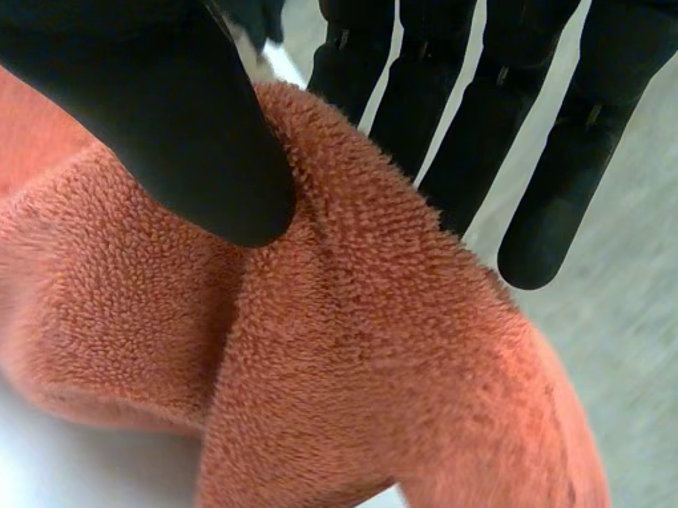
Judging by eye, the point at (634, 478) is 474 mm from the camera.
From the viewpoint of this photo, the point at (592, 407) is 512 mm away.
Along the camera's viewing axis, the point at (654, 455) is 464 mm out.
The camera is separated from the point at (664, 410) by 463 mm.
As the crow flies, the point at (592, 407) to the point at (638, 412) is 45 mm.
